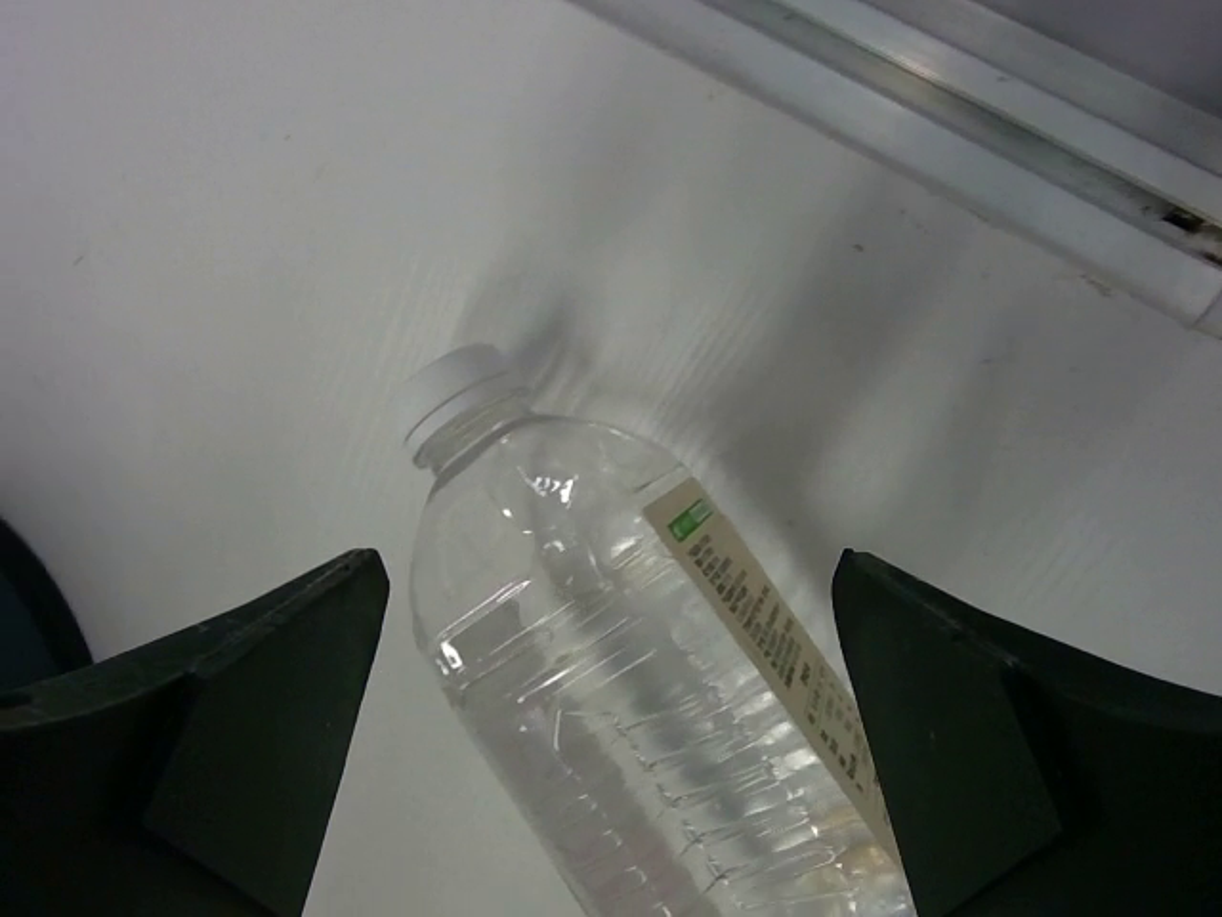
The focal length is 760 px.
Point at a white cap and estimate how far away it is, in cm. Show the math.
Position in the image: (468, 377)
Edge pixels: (401, 423), (505, 359)
Apparent size = sqrt((505 - 401)**2 + (423 - 359)**2) = 122 px
Actual size ~ 3.5 cm
Depth = focal length * actual size / apparent size = 760 * 3.5 / 122 = 21.8 cm
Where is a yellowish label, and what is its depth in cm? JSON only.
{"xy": [701, 539], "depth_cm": 19.5}
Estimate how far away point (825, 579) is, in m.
0.233
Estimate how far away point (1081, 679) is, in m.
0.079
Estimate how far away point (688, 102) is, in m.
0.221
